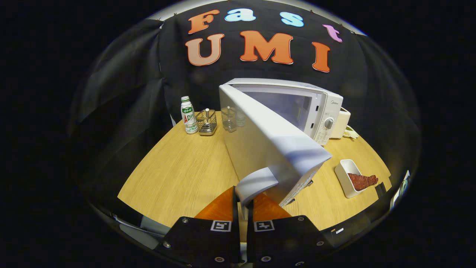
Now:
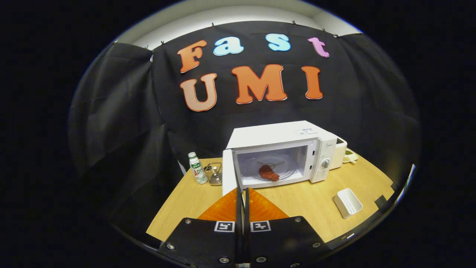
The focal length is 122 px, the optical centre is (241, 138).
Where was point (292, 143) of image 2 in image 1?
[295, 90]
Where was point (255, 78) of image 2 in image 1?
[263, 41]
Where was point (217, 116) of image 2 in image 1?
[218, 70]
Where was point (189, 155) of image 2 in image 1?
[182, 98]
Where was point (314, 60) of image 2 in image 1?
[325, 40]
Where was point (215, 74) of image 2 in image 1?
[222, 34]
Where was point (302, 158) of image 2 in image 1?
[304, 113]
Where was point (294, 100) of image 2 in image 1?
[300, 67]
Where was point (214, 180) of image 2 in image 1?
[204, 130]
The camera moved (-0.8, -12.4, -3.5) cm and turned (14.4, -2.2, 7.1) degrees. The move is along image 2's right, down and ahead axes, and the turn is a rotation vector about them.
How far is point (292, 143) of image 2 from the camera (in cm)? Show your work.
Match in image 1: (295, 90)
Lens distortion: too large to triangulate
Depth ≈ 38.5 cm
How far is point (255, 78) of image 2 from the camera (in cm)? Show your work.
Match in image 1: (263, 41)
Lens distortion: too large to triangulate
Depth ≈ 73.0 cm
